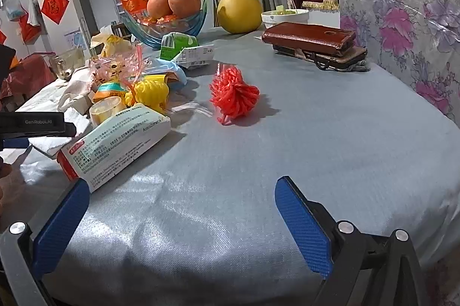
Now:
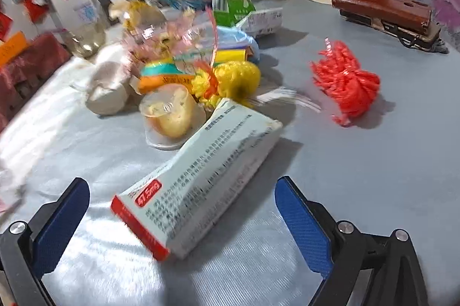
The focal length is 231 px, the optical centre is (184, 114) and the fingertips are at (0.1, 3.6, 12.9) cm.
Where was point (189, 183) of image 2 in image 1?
[99, 142]
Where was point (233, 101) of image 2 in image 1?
[143, 105]
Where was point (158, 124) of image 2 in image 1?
[98, 119]
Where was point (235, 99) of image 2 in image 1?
[146, 105]
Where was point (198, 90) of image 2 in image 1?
[128, 100]
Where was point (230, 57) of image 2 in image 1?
[154, 79]
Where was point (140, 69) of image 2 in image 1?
[98, 86]
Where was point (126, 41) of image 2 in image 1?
[91, 66]
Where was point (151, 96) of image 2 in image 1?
[98, 103]
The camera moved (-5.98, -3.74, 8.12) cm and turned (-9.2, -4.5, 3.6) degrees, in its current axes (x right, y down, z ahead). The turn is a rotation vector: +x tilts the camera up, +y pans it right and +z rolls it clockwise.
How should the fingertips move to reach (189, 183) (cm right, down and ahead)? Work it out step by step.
In image 1: (99, 142)
Lens distortion: small
Corrected for the turn = (99, 142) rotated by (9.2, 4.5, -3.6) degrees = (120, 109)
Shift in y = 109 - 183 = -74 px
Pixels from centre = 109 - 114 = -5 px
Depth = (focal length · move down - pixels from centre · move ahead) / shift = (231 · (-3.74) - (-5) · 8.12) / (-74) = (-863.94 - (-40.6)) / (-74) = -823.34 / (-74) = 11.1 cm
Right of the camera = (x - centre x) · depth / focal length = (189 - 184) · 11.1 / 231 = 0.2 cm
Down from the camera = (y - centre y) · depth / focal length = (183 - 114) · 11.1 / 231 = 3.3 cm
Offset = (right, down, depth) - fingertips = (0.2, 3.3, 11.1) - (0.1, 3.6, 12.9) = (0.1, -0.3, -1.8) cm
Would closing now pinch that exact spot? yes
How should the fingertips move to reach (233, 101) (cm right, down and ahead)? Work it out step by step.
In image 1: (143, 105)
Lens distortion: small
Corrected for the turn = (143, 105) rotated by (9.2, 4.5, -3.6) degrees = (159, 70)
Shift in x = 159 - 233 = -74 px
Pixels from centre = 159 - 184 = -25 px
Depth = (focal length · move right - pixels from centre · move ahead) / shift = (231 · (-5.98) - (-25) · 8.12) / (-74) = (-1381.38 - (-203)) / (-74) = -1178.38 / (-74) = 15.9 cm
Right of the camera = (x - centre x) · depth / focal length = (233 - 184) · 15.9 / 231 = 3.4 cm
Down from the camera = (y - centre y) · depth / focal length = (101 - 114) · 15.9 / 231 = -0.9 cm
Offset = (right, down, depth) - fingertips = (3.4, -0.9, 15.9) - (0.1, 3.6, 12.9) = (3.3, -4.5, 3.0) cm
Would closing now pinch that exact spot? no
